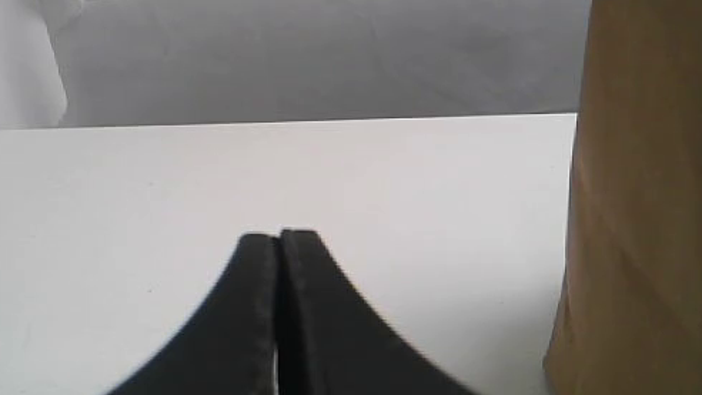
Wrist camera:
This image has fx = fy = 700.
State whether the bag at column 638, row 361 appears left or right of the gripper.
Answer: Right.
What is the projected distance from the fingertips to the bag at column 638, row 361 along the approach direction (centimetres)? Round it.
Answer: 11 cm.
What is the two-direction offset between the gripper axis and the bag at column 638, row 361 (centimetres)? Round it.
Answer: Right: 13 cm and down: 10 cm.
